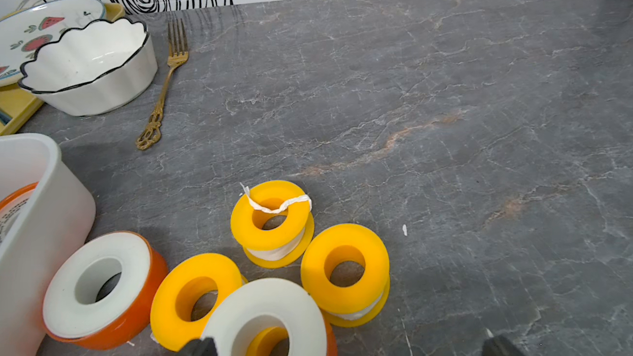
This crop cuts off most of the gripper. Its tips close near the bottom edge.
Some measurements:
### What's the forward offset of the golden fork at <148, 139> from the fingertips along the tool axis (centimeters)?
Approximately 24.8 cm.

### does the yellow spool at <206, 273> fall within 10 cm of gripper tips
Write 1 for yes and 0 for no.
0

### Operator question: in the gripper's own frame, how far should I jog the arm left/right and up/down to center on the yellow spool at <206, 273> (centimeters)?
9.7 cm left and 7.0 cm down.

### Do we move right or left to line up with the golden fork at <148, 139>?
Left.

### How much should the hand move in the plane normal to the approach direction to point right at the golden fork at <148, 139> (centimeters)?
20.7 cm left and 3.8 cm down.

